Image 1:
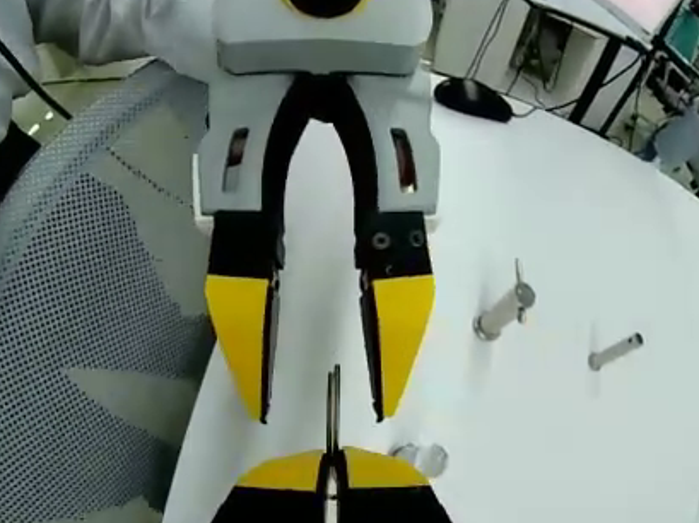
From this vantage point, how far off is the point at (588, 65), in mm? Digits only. 1412
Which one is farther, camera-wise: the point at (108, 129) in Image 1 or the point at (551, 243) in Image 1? point at (551, 243) in Image 1
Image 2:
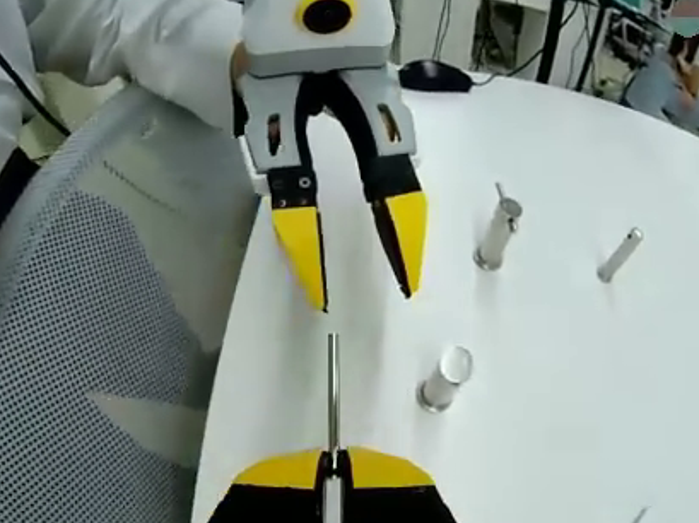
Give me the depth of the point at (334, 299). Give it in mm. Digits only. 274
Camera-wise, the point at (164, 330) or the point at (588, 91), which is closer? point at (164, 330)
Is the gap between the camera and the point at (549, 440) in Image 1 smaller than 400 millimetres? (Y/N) Y
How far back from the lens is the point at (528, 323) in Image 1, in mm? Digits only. 288
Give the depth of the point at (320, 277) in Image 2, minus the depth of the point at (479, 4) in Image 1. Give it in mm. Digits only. -1273
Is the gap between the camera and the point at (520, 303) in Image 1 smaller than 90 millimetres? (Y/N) N
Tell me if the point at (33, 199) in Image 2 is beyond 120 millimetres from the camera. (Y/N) Y
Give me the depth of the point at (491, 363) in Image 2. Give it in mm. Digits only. 239
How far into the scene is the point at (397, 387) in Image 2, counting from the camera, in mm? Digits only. 232
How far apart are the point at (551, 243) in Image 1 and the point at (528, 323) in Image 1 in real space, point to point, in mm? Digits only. 103
